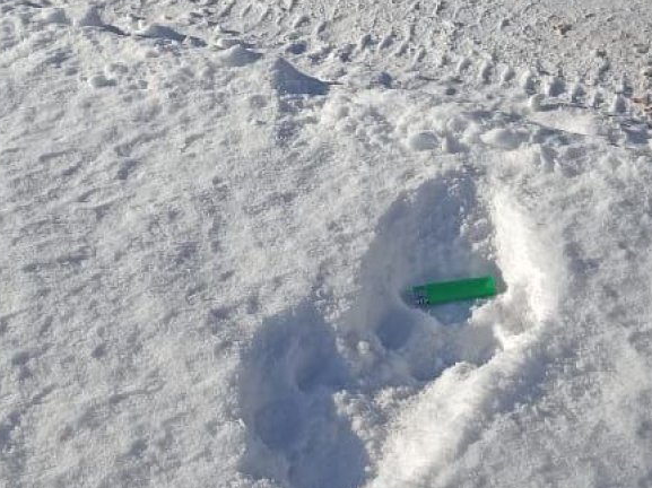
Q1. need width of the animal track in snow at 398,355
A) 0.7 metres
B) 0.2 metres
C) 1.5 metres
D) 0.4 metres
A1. B

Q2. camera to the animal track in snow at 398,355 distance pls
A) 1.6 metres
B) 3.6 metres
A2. A

